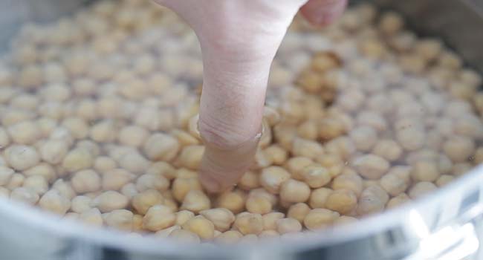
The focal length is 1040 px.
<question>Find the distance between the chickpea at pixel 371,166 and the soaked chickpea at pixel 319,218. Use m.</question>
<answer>It comes to 0.035 meters.</answer>
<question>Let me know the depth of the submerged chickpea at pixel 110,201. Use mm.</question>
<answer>I'd estimate 347 millimeters.</answer>
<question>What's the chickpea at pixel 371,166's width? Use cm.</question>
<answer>I'd say 0.8 centimeters.</answer>
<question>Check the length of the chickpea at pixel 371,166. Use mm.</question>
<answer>I'd put the chickpea at pixel 371,166 at 13 millimeters.</answer>
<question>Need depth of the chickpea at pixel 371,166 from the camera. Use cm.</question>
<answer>It's about 36.4 centimeters away.</answer>
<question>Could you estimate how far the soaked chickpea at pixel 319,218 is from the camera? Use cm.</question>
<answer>Around 34.1 centimeters.</answer>
